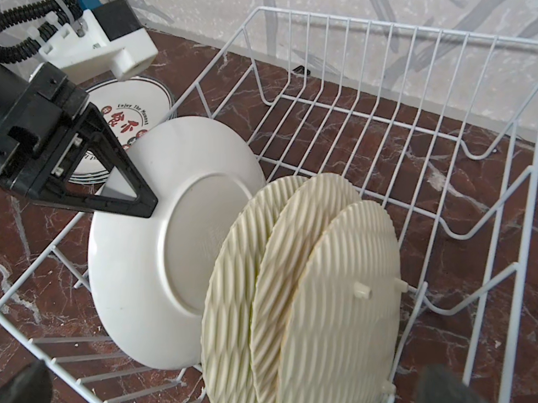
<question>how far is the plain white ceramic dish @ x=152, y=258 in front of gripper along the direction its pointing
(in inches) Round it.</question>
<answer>about 6 in</answer>
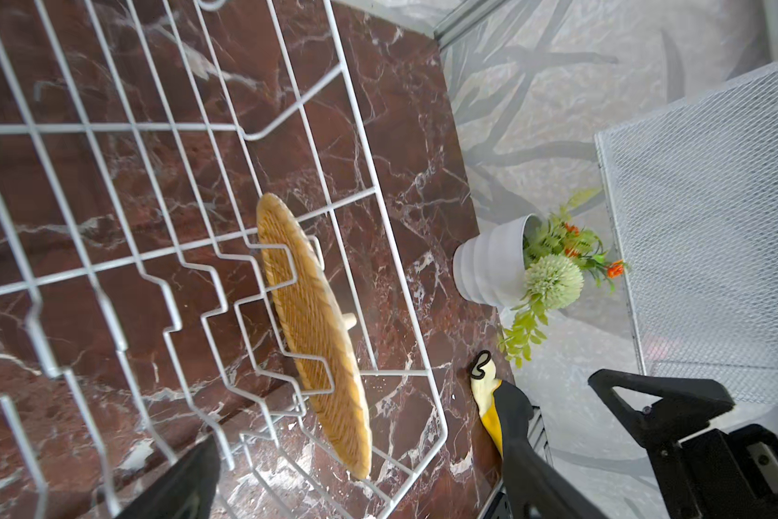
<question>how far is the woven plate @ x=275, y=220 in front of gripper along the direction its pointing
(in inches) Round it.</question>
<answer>about 4 in</answer>
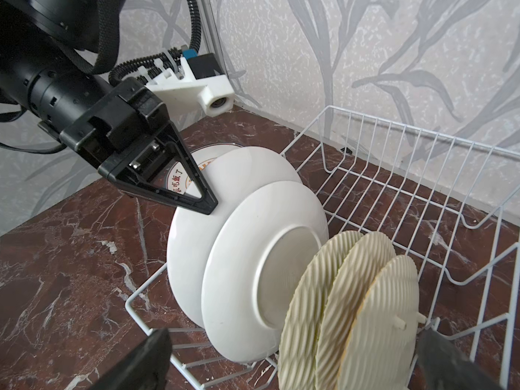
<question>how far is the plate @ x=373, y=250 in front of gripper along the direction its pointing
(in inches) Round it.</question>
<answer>about 5 in</answer>
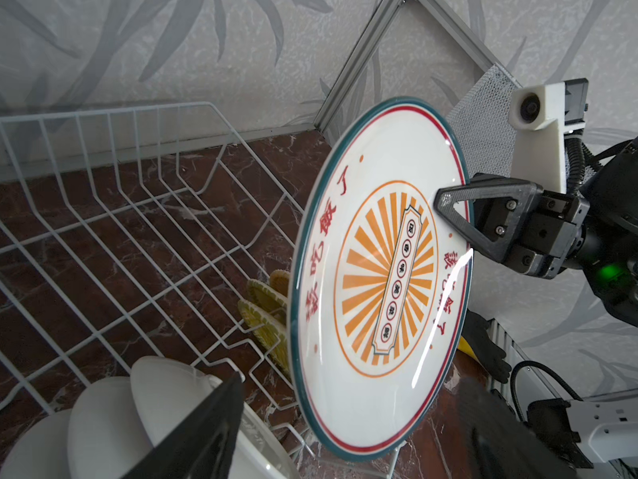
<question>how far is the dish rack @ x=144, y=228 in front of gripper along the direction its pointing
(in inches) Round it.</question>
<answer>about 10 in</answer>
